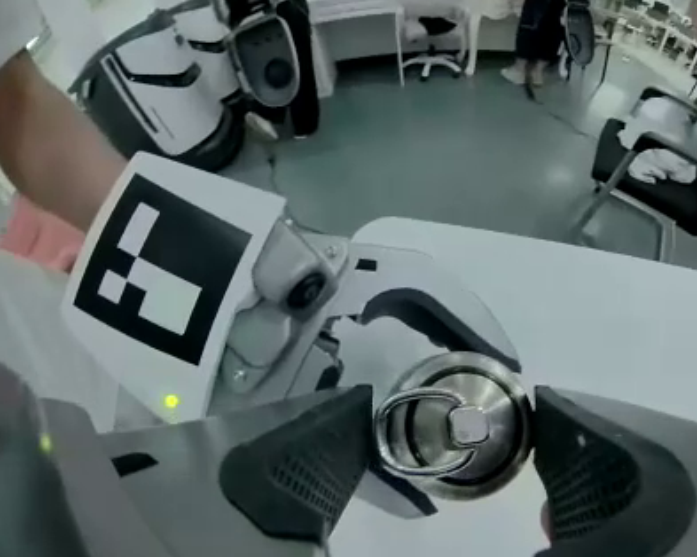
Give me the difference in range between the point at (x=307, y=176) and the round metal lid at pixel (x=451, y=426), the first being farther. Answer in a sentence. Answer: The distance from the camera to the point at (x=307, y=176) minus the distance to the round metal lid at pixel (x=451, y=426) comes out to 175.0 cm.
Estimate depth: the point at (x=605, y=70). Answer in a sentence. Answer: In camera coordinates, the point at (x=605, y=70) has a depth of 152.6 cm.
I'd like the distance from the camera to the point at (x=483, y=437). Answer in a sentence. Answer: The distance between the lens and the point at (x=483, y=437) is 8.1 cm.
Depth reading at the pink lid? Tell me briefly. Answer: I can't see the pink lid here.
